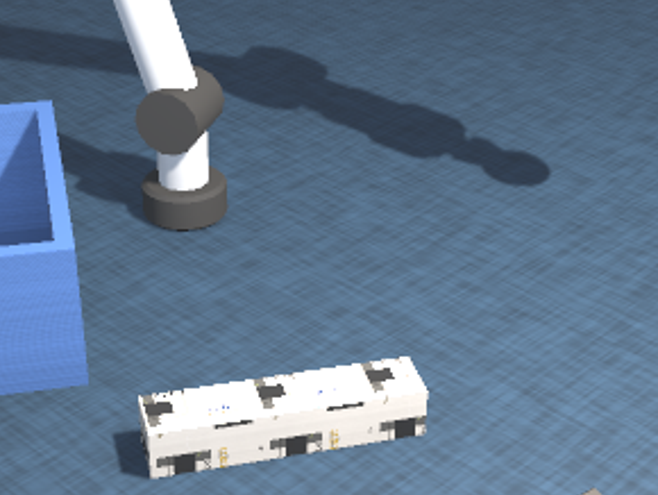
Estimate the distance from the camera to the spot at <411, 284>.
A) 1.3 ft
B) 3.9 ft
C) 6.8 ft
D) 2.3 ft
B) 3.9 ft
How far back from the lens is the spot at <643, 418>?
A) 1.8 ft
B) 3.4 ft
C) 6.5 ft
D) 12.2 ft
B) 3.4 ft
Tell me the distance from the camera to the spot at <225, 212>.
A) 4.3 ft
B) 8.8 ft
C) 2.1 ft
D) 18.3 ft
A) 4.3 ft
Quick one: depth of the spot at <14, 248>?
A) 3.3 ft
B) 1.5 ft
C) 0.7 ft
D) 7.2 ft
A) 3.3 ft
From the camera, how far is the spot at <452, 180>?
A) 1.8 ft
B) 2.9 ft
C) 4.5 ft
C) 4.5 ft
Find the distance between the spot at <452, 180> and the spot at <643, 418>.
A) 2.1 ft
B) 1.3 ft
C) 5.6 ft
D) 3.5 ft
B) 1.3 ft
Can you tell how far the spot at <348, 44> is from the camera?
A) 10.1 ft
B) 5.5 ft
B) 5.5 ft
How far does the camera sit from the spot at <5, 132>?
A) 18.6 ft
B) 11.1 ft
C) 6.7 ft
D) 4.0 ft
D) 4.0 ft
